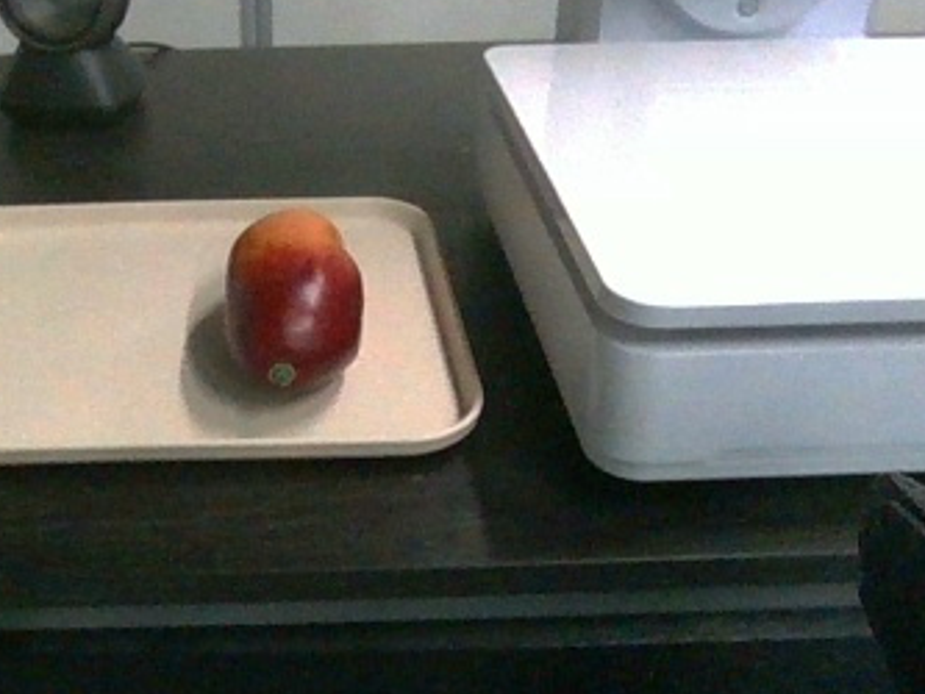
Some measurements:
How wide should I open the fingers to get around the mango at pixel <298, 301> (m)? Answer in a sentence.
The mango at pixel <298, 301> measures 0.057 meters across.
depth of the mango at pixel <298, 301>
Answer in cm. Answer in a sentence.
The mango at pixel <298, 301> sits 45.5 centimeters from the camera.
